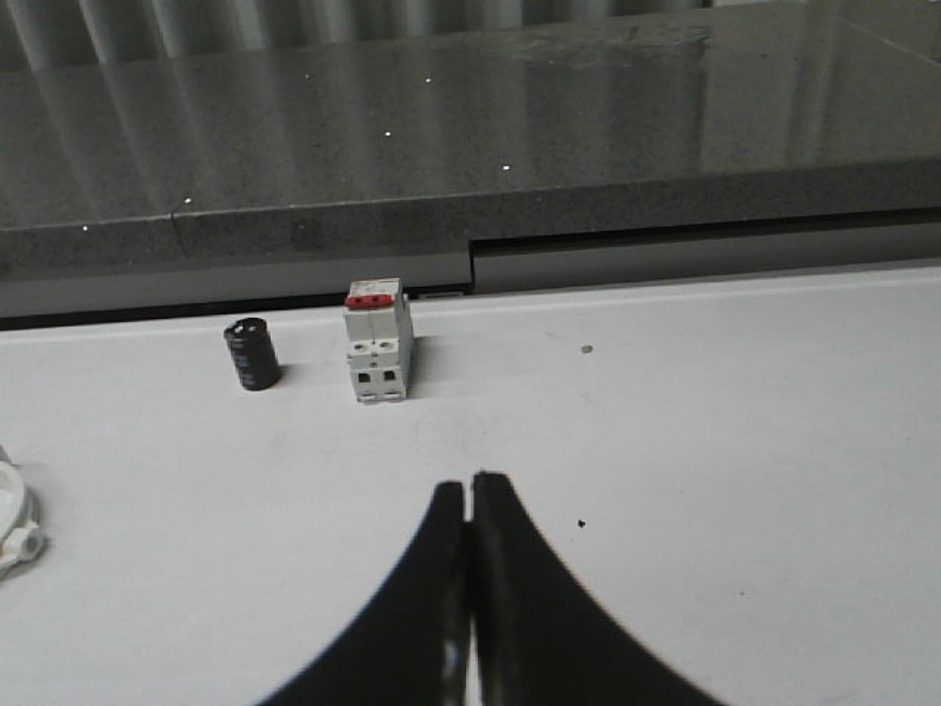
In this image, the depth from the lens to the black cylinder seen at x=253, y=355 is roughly 20 inches.
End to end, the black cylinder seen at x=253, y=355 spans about 2 inches.
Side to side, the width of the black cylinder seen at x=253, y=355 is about 1 inch.
